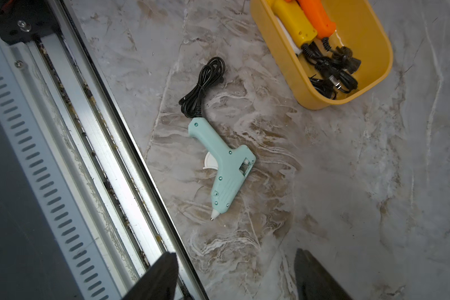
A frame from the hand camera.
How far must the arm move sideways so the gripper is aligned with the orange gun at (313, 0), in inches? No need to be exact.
4 in to the right.
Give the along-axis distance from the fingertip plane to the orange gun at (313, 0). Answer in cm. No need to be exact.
Around 28 cm forward.
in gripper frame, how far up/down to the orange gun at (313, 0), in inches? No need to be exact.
Move the gripper 6 in up.
